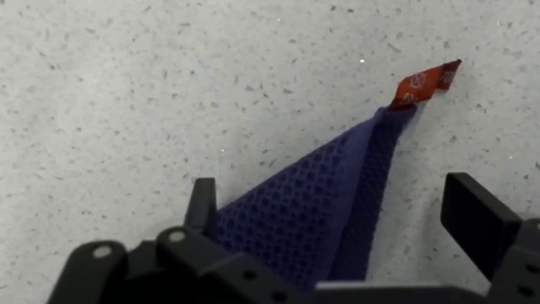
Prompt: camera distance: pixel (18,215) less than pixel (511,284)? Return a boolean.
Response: false

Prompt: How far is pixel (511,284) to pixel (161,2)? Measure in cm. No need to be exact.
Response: They're about 15 cm apart.

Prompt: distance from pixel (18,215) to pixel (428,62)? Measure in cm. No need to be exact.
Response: They're about 20 cm apart.

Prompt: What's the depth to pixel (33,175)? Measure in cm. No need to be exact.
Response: The camera is 19 cm from pixel (33,175).

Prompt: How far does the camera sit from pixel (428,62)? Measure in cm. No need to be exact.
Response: 17 cm.

